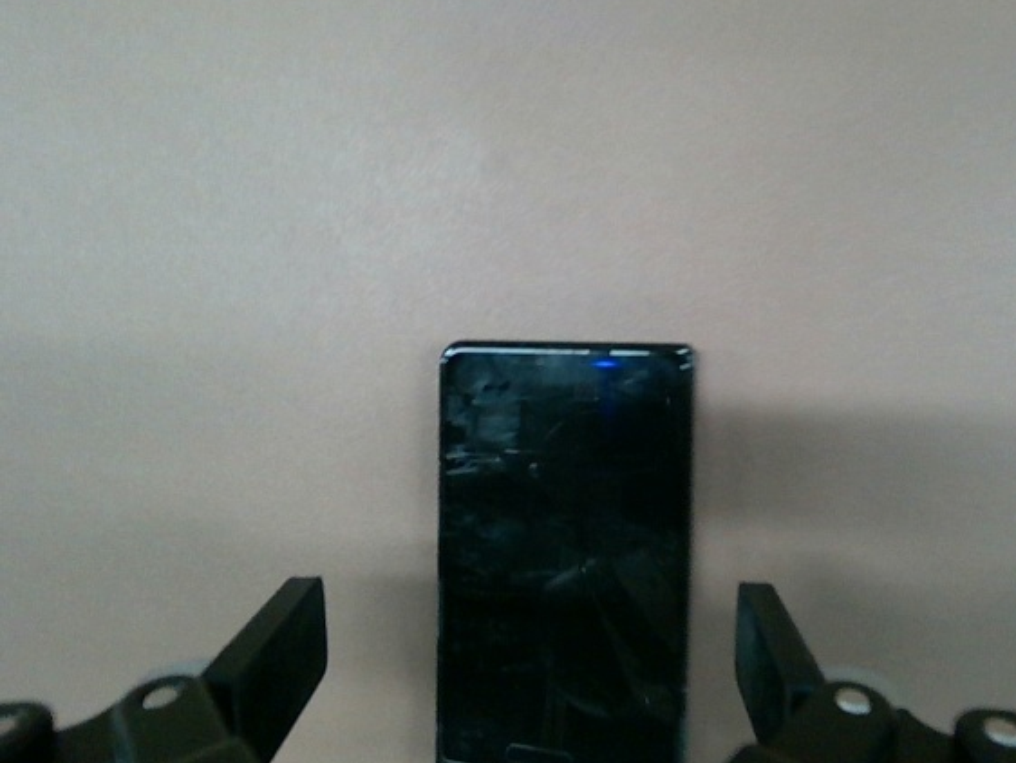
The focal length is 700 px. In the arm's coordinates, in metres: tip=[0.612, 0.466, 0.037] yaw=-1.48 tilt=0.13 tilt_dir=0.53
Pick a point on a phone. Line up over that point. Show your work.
Phone: at (564, 472)
Going straight down, the gripper lands at: (550, 555)
Gap right in the image ≈ 0.005 m
Gap up in the image ≈ 0.024 m
Image right, in the arm's axes = (cos(yaw), sin(yaw)) = (cos(-1.48), sin(-1.48)) = (0.091, -0.996)
Image up, in the arm's axes = (-sin(yaw), cos(yaw)) = (0.996, 0.091)
Move = gap right × image right + gap up × image up = 0.005 × (0.091, -0.996) + 0.024 × (0.996, 0.091) = (0.024, -0.003) m
New position = tip + move = (0.612, 0.466) + (0.024, -0.003) = (0.636, 0.463) m
Distance to move = √(0.024² + (-0.003)²) = 0.024 m
Lined up before moving (within 0.02 m)? 0.024 ≥ 0.02, so no
